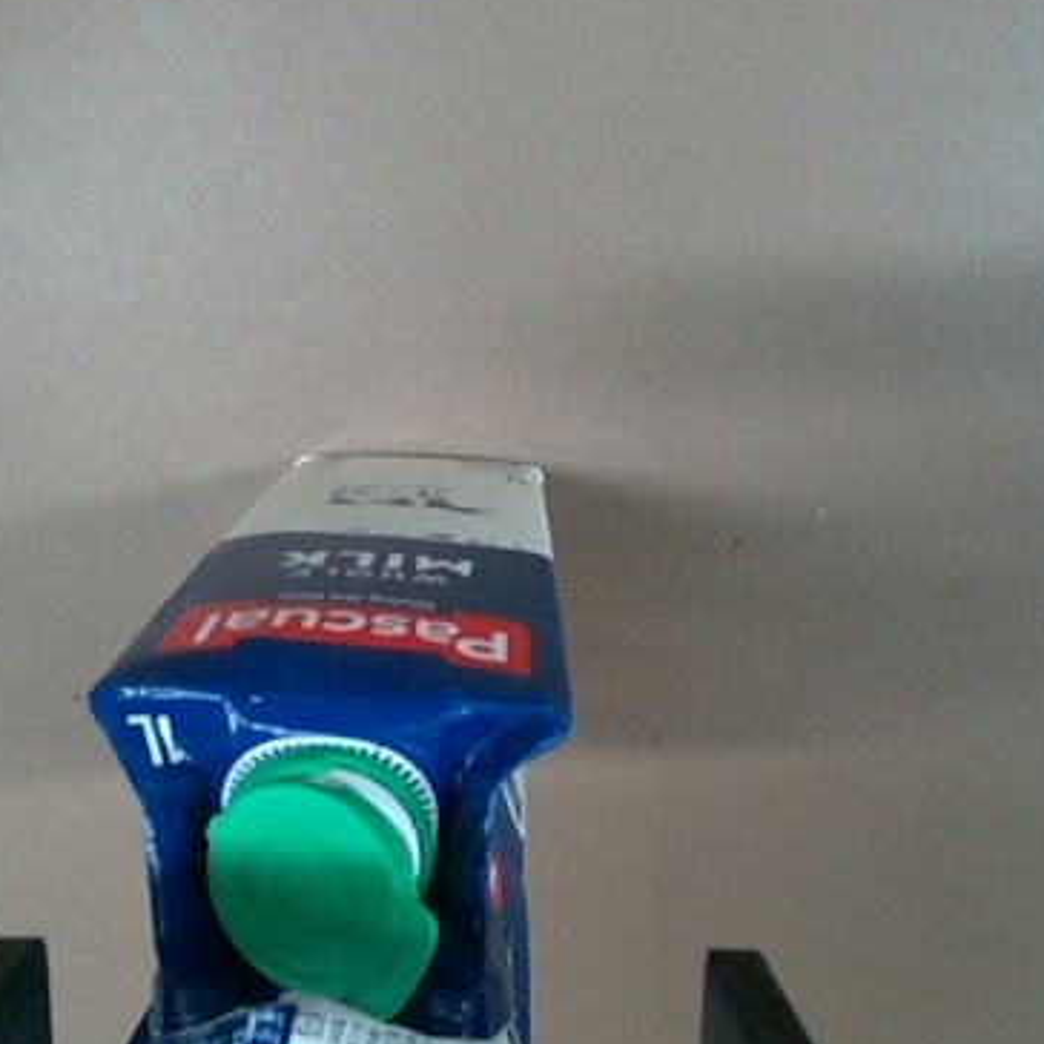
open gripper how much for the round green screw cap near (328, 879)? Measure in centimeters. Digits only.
3.0
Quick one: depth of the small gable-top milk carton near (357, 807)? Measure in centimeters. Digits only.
14.5
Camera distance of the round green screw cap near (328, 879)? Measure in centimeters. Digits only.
14.6
